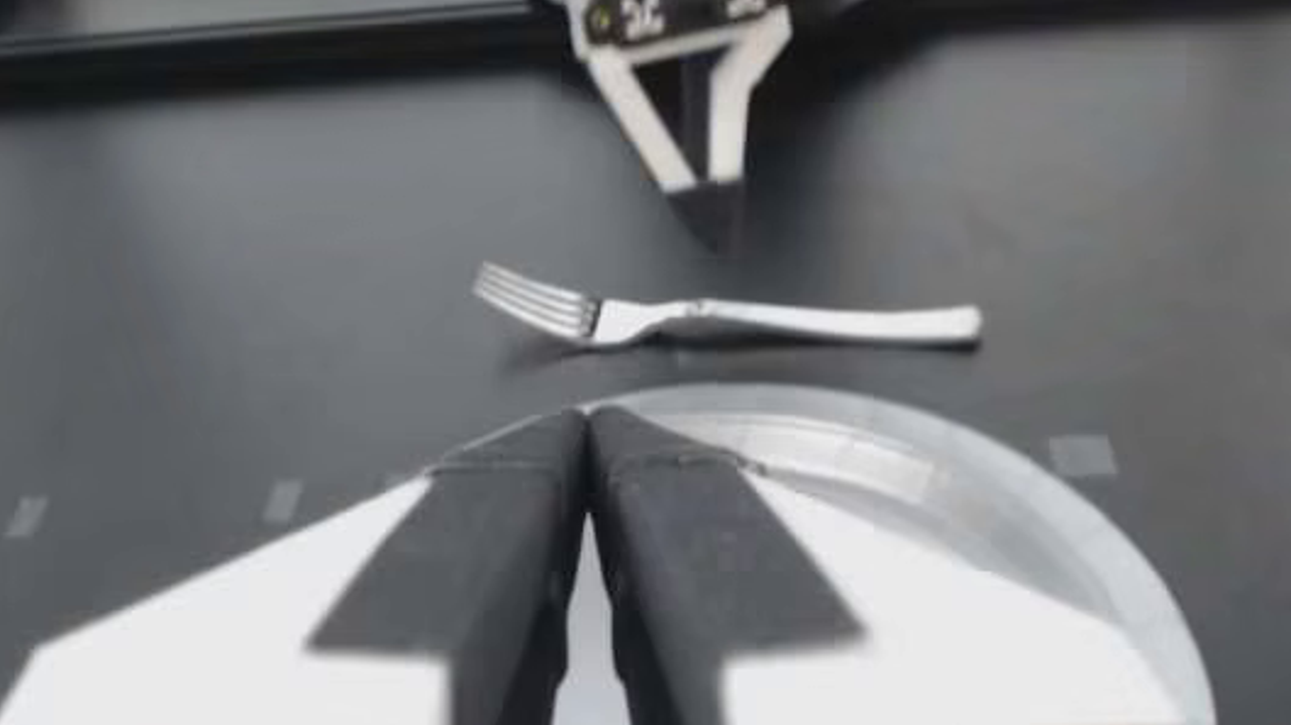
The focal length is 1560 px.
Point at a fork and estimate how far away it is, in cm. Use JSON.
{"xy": [733, 313], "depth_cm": 55.8}
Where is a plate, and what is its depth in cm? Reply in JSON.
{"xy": [952, 486], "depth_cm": 46.7}
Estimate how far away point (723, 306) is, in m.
0.562
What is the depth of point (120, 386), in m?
0.577
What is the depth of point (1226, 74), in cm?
66.6
